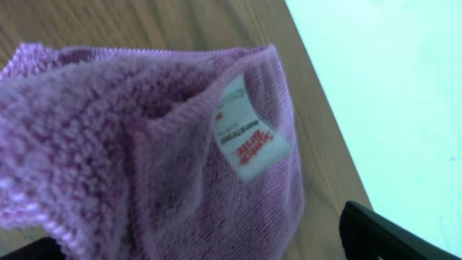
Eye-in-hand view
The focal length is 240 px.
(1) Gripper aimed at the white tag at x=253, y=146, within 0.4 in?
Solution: no
